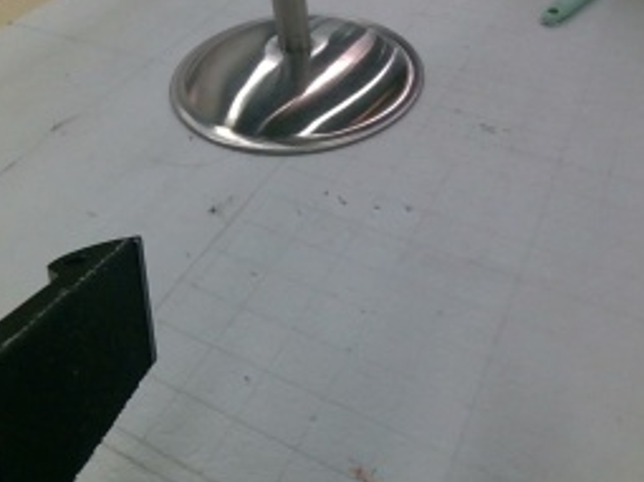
**farther from camera: point (162,369) or point (107,349)? Answer in a sentence.**
Point (162,369) is further.

**Range to point (443,346), in millimetres? Tell me briefly.**
Roughly 200mm from the viewpoint.

**Is point (304,458) further away from the camera than point (395,11)?**
no

**Estimate the distance between the camera and point (483,97). Report lengths in millimetres. Tell me briefly.**
Looks like 302mm.

**Tell me the distance between point (438,64) and point (162,369). Report lengths in millimetres. Tell me briefly.**
About 235mm apart.

**How far from the camera would you say point (438,64) is, in millimetres? Tell me briefly.**
327mm, roughly.

**Estimate the true distance between point (107,349) and point (304,458). Report lengths in millimetres. Answer in a sentence.**
I'd say 115mm.

**What's the straight distance from point (483,97) over to point (443,346), in millimetres? Tell me briefly.**
Straight line: 164mm.

